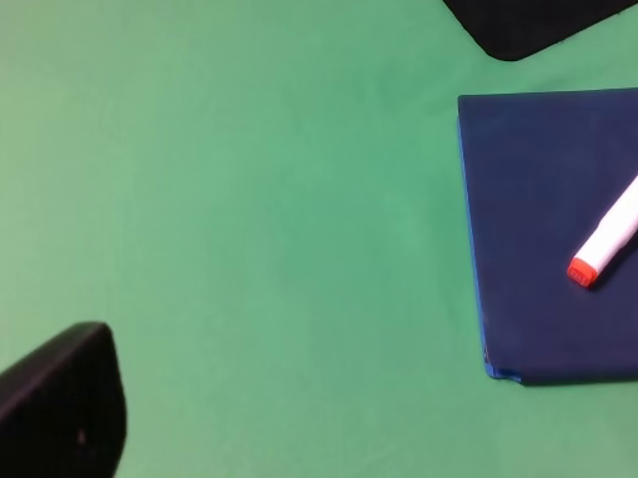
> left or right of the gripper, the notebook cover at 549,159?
right
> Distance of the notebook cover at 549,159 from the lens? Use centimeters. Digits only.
40.5
